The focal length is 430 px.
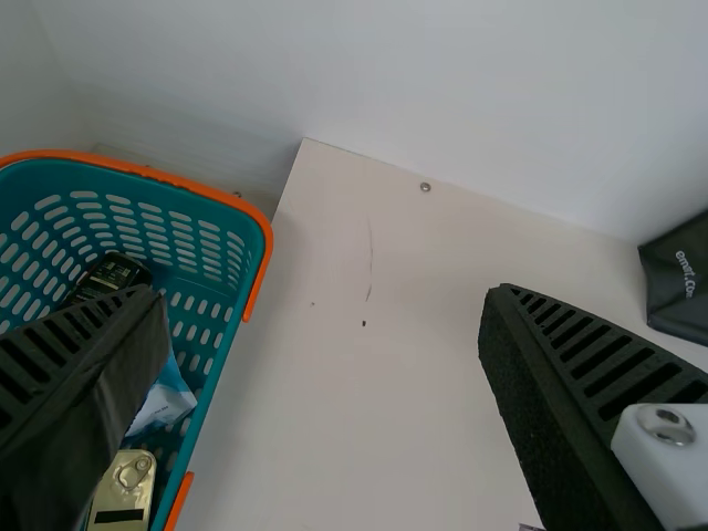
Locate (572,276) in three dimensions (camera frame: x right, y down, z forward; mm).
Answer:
(282, 22, 554)

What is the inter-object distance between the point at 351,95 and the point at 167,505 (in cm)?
43.0

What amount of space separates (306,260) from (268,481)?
222 millimetres

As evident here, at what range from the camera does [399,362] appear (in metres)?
0.452

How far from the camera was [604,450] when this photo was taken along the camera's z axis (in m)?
0.066

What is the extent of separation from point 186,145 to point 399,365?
17.06 inches

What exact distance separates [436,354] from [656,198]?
0.342 meters

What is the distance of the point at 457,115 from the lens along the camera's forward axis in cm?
49.0

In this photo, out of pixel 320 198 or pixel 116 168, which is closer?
pixel 116 168

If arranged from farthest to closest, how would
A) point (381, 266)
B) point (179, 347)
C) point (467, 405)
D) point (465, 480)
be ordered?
point (179, 347)
point (381, 266)
point (467, 405)
point (465, 480)

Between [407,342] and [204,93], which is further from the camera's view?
[204,93]

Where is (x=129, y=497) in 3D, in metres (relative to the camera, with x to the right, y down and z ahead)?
(-0.224, 0.238, 0.426)

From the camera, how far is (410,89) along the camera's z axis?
1.554 ft

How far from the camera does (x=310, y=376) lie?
1.396 feet

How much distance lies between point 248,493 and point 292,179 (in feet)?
1.115

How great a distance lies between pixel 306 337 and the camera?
442 mm

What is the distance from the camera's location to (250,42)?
465mm

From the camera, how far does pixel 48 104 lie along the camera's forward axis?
1.793 ft

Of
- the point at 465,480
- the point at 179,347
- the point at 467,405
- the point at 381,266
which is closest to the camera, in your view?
the point at 465,480

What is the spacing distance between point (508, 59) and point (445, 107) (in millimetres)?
83

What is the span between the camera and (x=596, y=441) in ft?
0.222

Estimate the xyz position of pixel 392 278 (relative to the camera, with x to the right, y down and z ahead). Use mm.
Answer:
(43, 22, 495)

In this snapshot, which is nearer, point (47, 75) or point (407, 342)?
point (407, 342)
